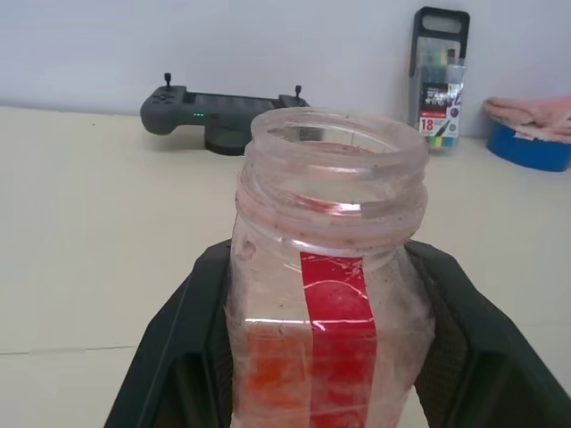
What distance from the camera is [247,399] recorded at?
0.069 meters

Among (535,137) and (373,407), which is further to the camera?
(535,137)

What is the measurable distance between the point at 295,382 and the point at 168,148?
0.409 meters

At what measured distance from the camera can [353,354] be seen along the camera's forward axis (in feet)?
0.209

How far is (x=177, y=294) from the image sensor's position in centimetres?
7.1

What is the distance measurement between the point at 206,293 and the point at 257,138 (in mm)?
32

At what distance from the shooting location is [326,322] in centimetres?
6.2

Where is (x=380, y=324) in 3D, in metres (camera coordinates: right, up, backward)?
(0.017, -0.020, -0.063)

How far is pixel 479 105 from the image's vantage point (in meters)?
0.599

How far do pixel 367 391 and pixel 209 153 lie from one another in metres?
0.397

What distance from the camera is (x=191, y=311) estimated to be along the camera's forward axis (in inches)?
2.53

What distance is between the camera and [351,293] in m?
0.067

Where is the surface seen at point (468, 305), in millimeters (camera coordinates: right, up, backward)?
(34, -17, -66)

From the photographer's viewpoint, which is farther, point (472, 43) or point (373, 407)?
point (472, 43)

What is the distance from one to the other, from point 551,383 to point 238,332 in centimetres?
5.4

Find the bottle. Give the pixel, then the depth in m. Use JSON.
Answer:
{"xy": [329, 295], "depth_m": 0.066}

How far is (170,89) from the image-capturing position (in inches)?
17.22
